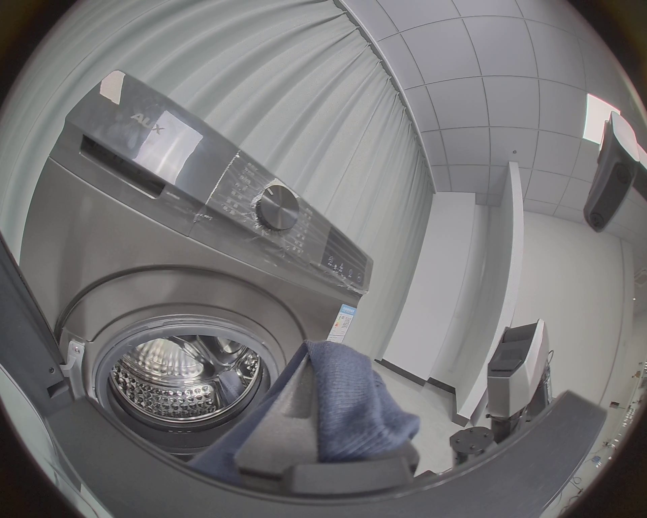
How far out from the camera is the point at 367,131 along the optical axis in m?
1.136

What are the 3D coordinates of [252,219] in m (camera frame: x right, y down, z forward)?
(-0.086, -0.048, 0.201)

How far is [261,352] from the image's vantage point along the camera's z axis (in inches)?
10.04

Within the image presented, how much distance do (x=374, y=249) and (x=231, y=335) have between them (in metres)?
1.349

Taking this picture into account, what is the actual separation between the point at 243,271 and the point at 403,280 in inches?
85.03

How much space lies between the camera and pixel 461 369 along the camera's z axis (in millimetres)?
1644

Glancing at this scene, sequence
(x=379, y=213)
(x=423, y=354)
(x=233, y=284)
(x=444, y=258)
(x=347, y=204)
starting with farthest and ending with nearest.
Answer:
(x=444, y=258) > (x=423, y=354) > (x=379, y=213) > (x=347, y=204) > (x=233, y=284)

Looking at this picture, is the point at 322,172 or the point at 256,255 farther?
the point at 322,172

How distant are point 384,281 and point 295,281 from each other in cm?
156.8

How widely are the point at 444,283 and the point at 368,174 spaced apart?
1.828 m

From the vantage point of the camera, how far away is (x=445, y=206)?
2.410 meters

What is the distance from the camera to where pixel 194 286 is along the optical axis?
18.3cm

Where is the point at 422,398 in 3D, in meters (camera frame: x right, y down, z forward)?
(1.050, 1.485, 1.375)

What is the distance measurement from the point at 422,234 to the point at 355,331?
1766 millimetres

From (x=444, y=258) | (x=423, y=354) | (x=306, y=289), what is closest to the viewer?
(x=306, y=289)

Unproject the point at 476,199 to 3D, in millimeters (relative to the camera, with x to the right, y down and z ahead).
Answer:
(2532, -971, 2198)

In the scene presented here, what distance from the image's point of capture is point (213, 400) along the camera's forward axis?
390 millimetres

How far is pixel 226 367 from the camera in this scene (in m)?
0.505

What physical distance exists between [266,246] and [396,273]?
72.85 inches

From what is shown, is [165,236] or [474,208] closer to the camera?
[165,236]

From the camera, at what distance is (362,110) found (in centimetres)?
106.3

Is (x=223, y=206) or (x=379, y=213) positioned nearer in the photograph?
(x=223, y=206)

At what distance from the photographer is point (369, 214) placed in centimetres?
128.6
